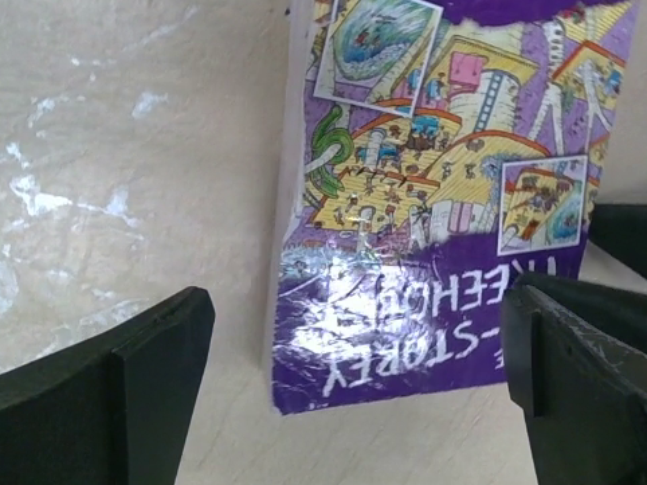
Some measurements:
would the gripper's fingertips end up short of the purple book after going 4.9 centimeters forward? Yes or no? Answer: yes
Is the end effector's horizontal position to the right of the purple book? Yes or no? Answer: no
